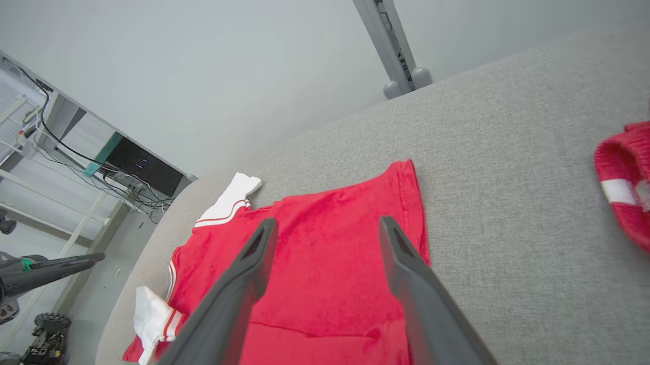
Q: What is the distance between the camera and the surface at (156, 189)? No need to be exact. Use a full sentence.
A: The estimated depth of the surface at (156, 189) from the camera is 56 inches.
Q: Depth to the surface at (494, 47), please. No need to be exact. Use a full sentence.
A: The camera is separated from the surface at (494, 47) by 19 inches.
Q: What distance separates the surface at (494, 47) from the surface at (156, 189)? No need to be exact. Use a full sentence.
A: The direct distance between the surface at (494, 47) and the surface at (156, 189) works out to 64 inches.
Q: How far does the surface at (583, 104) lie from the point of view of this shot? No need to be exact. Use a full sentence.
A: The distance between the lens and the surface at (583, 104) is 8 inches.
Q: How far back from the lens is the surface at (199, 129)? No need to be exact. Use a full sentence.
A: The distance between the lens and the surface at (199, 129) is 33 inches.
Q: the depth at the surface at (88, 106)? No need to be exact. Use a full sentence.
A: The range from the camera to the surface at (88, 106) is 32 inches.
